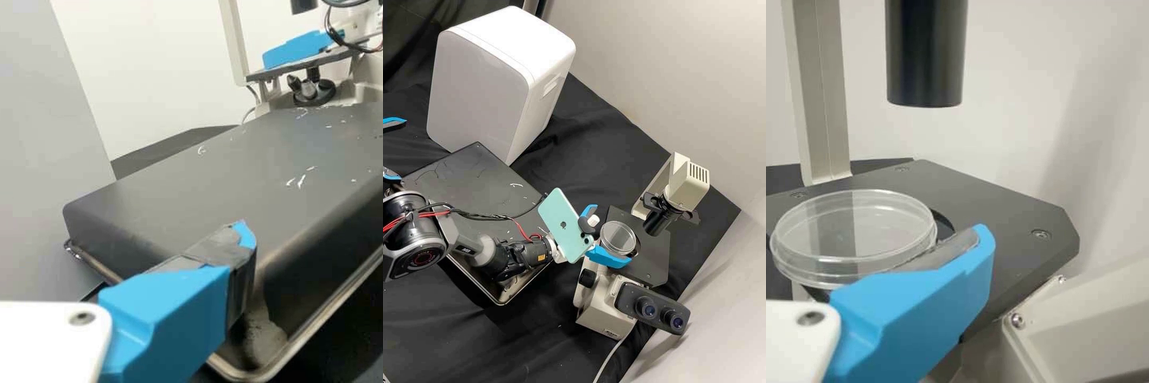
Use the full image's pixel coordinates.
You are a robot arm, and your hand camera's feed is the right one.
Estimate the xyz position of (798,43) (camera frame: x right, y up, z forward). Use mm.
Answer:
(-128, 119, 275)

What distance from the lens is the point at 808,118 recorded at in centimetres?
29.8

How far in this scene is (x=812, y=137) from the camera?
0.304 m

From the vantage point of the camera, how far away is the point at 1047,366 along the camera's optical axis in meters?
0.162

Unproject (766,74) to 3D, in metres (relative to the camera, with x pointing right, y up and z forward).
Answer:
(-0.363, 0.222, 0.645)

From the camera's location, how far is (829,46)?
0.295m

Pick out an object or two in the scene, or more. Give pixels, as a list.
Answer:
- clear round petri dish (851, 233)

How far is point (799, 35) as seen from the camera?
0.274 metres

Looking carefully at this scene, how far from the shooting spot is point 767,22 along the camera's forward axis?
0.603 metres

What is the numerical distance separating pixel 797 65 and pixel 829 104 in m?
0.040

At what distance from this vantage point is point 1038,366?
163mm

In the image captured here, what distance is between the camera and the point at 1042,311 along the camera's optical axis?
166 millimetres
